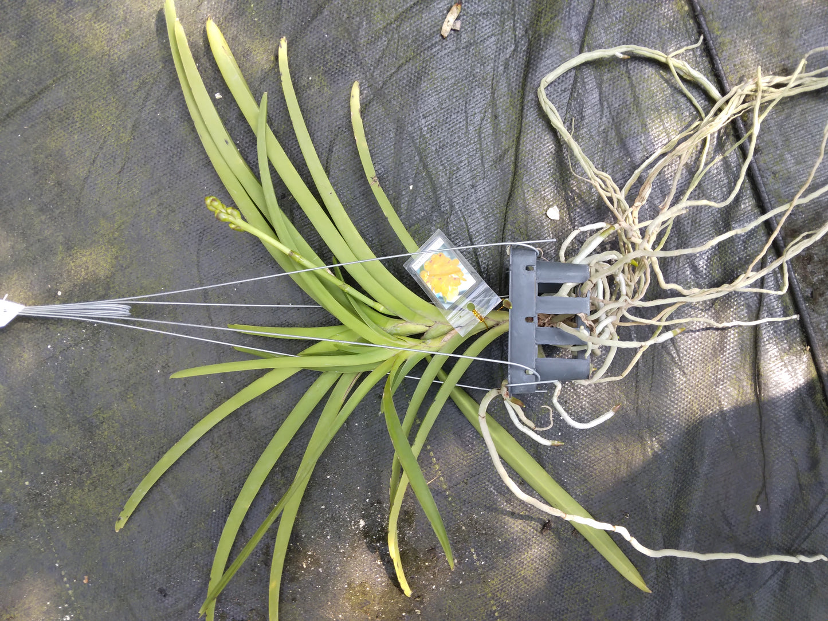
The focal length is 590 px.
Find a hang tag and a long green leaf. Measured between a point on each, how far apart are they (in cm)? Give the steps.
Hang tag: pixel (452, 283), depth ≈ 42.2 cm
Long green leaf: pixel (344, 221), depth ≈ 41.4 cm
Difference across the image ≈ 8.7 cm
Depth difference = 42.2 - 41.4 = 0.8 cm
Straight-line distance = √(difference across the image² + depth difference²) = √(8.7² + 0.8²) = 8.7 cm
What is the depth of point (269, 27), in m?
0.460
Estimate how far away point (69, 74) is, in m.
0.460
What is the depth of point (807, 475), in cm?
44.1
